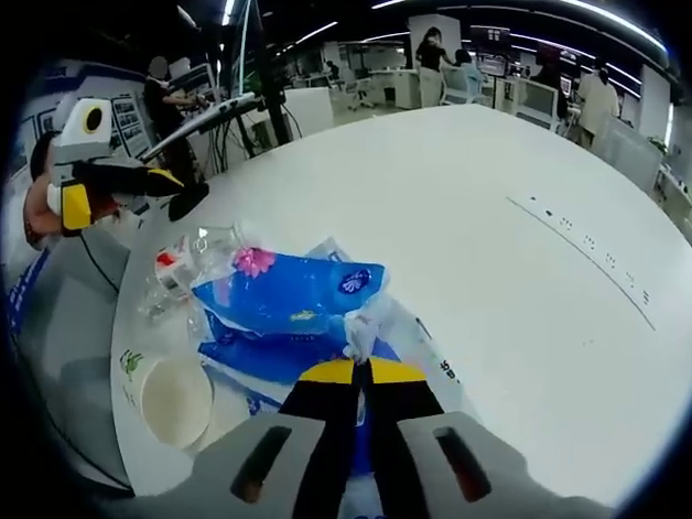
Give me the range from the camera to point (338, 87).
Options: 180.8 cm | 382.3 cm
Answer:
382.3 cm
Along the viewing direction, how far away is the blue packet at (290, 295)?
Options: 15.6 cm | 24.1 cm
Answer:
15.6 cm
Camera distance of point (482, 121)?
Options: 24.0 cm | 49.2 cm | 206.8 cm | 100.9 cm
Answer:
49.2 cm
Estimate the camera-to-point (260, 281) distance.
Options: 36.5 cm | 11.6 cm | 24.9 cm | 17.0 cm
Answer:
17.0 cm
